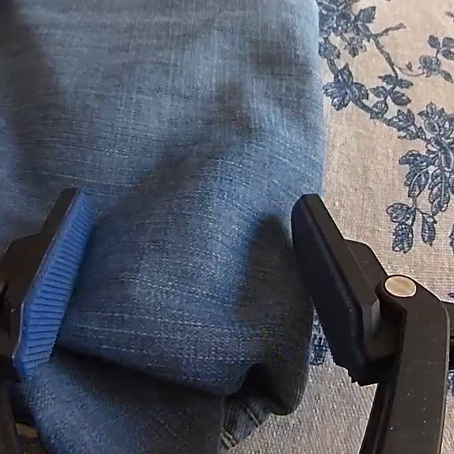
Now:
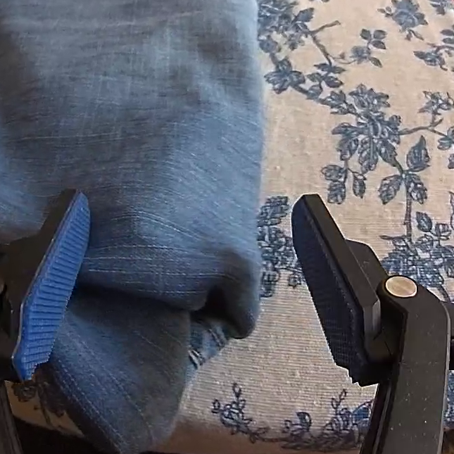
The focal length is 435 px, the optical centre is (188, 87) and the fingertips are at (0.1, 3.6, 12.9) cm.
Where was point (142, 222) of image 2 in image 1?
[172, 295]
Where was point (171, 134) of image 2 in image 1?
[213, 175]
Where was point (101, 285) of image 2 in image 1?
[116, 363]
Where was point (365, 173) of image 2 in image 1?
[436, 215]
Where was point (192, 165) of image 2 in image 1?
[236, 218]
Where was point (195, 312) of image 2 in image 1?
[231, 396]
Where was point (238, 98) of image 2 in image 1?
[296, 123]
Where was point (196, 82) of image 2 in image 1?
[247, 103]
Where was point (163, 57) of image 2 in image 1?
[209, 69]
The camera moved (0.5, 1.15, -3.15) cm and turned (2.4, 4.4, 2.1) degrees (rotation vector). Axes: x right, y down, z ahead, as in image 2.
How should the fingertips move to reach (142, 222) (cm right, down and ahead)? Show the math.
Same point in image 1: (172, 295)
Lens distortion: too large to triangulate
Estimated depth ≈ 12.2 cm
Right of the camera = (x − centre x) × depth / focal length = (142 − 188) × 12.2 / 435 = -1.3 cm
Down from the camera = (y − centre y) × depth / focal length = (222 − 87) × 12.2 / 435 = 3.8 cm
From the fingertips = (right, down, depth) − fingertips = (-1.3, 3.8, 12.2) − (0.1, 3.6, 12.9) = (-1.4, 0.2, -0.7) cm
Would closing now pinch that exact spot? yes
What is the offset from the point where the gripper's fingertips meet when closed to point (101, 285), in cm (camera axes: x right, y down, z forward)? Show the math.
Same point in image 1: (116, 363)
Lens distortion: too large to triangulate
Estimated depth ≈ 11.1 cm
Right of the camera ≈ -2.4 cm
Down from the camera ≈ 5.5 cm
From the fingertips = (right, down, depth) − fingertips = (-2.4, 5.5, 11.1) − (0.1, 3.6, 12.9) = (-2.5, 1.9, -1.8) cm
Would closing now pinch that exact spot? maybe
